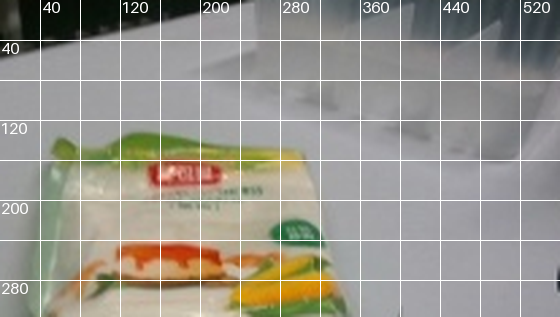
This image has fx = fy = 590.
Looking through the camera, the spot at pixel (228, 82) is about 501 mm away.
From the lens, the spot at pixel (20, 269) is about 265 mm away.
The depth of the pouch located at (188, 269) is 219 mm.
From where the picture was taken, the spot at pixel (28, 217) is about 301 mm away.
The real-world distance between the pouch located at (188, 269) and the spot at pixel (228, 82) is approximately 302 mm.
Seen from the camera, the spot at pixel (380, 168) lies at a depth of 389 mm.
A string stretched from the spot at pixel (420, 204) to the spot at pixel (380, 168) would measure 44 mm.
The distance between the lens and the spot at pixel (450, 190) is 372 mm.
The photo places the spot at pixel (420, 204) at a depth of 353 mm.
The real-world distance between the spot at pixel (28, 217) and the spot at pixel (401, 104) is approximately 265 mm.
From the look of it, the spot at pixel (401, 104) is 431 mm from the camera.
